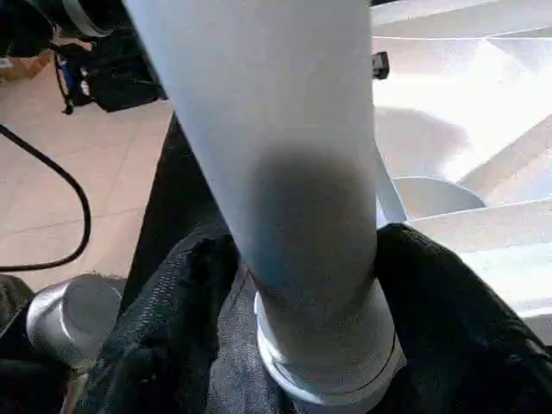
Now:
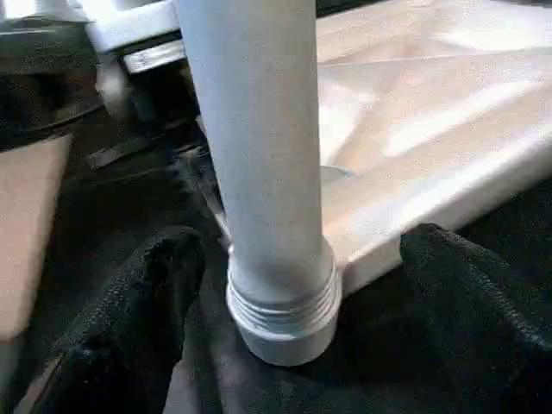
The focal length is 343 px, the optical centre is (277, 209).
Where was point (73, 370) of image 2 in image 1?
on the gripper
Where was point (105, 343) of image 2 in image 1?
on the gripper
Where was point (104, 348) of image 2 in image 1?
on the gripper
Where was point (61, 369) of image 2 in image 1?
on the gripper
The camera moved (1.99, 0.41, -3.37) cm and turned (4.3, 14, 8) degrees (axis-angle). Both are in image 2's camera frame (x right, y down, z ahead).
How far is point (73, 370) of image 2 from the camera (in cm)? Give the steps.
In image 1: it moves with the camera, so can't triangulate
Depth ≈ 5.4 cm
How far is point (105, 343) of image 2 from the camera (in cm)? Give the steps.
In image 1: it moves with the camera, so can't triangulate
Depth ≈ 5.8 cm
